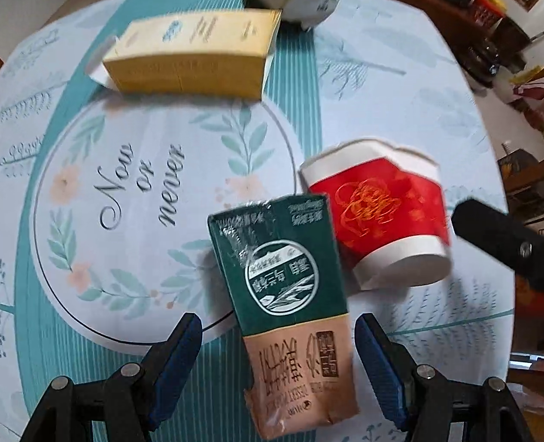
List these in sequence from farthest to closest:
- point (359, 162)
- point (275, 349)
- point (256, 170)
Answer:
point (256, 170), point (359, 162), point (275, 349)

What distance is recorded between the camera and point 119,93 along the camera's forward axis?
0.167m

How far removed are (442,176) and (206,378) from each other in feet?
0.699

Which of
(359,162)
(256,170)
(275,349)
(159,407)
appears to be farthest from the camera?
(256,170)

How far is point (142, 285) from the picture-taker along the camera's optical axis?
0.137 m

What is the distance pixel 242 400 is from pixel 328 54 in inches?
10.29

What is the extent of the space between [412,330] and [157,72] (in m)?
0.234

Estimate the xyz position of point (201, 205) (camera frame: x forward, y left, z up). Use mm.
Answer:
(151, 41, 9)

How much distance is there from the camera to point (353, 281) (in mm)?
144

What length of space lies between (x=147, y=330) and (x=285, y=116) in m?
0.160

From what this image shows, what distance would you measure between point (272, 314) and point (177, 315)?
2.40 inches

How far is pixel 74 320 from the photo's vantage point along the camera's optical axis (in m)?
0.127

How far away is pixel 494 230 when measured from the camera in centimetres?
7.5

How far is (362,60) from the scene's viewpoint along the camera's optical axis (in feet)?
0.632

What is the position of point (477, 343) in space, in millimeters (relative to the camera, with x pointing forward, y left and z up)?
(140, -158, -88)

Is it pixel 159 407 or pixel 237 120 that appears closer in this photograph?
pixel 159 407

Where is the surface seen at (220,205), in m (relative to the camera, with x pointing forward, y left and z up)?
(0.151, 0.030, 0.009)

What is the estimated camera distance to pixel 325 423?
98 mm

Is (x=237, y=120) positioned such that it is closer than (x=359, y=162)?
No

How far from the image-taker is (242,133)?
164 mm

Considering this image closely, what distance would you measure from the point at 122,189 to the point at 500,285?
0.293 metres

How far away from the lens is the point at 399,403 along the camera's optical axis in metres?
0.061

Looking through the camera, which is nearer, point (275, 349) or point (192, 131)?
point (275, 349)
